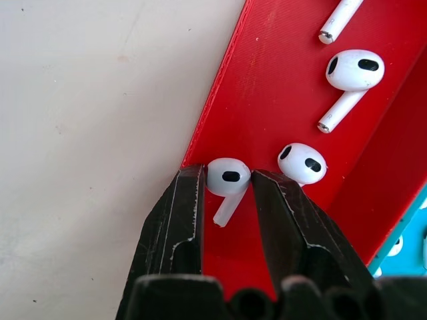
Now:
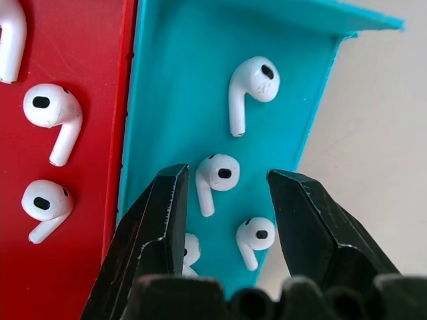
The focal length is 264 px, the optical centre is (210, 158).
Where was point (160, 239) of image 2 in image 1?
on the gripper
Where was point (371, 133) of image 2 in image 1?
out of view
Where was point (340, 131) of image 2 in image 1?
out of view
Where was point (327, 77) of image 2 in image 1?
out of view
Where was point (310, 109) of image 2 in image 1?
out of view
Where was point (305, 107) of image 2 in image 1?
out of view
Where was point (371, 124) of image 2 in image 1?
out of view
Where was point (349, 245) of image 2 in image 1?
on the gripper
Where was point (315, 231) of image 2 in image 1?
on the gripper
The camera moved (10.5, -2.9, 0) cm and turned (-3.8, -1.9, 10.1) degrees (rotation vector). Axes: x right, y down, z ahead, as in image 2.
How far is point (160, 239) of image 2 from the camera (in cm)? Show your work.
Same point in image 1: it moves with the camera, so can't triangulate
Depth ~ 6.1 cm
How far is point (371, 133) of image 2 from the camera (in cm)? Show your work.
Same point in image 1: out of view, so can't triangulate
Depth ~ 12.1 cm
